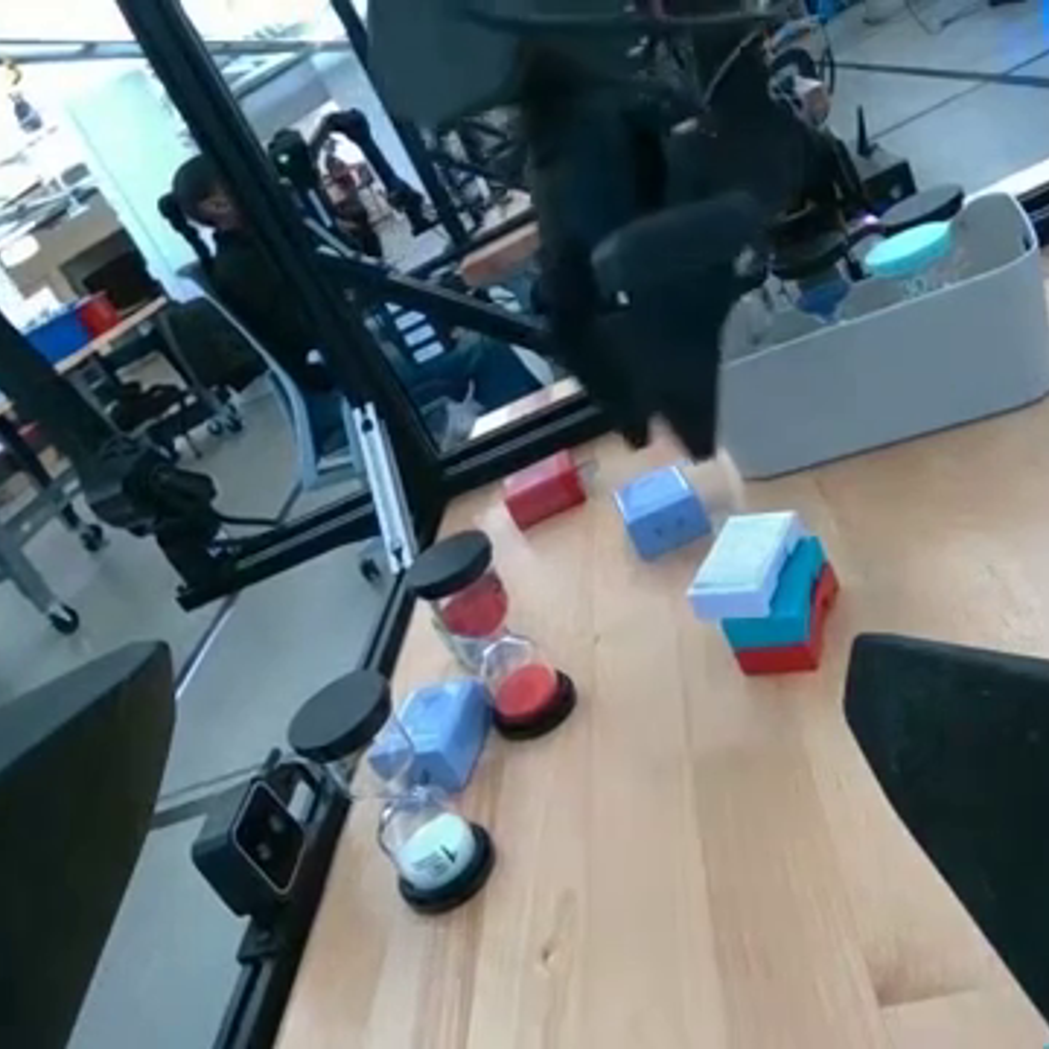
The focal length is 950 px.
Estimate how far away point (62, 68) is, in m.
4.374
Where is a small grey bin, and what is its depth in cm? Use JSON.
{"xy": [925, 362], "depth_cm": 51.1}
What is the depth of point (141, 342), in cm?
481.6
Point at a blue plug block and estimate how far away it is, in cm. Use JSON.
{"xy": [782, 627], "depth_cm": 41.2}
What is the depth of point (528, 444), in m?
0.803
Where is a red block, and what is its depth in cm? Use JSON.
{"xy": [543, 490], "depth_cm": 69.3}
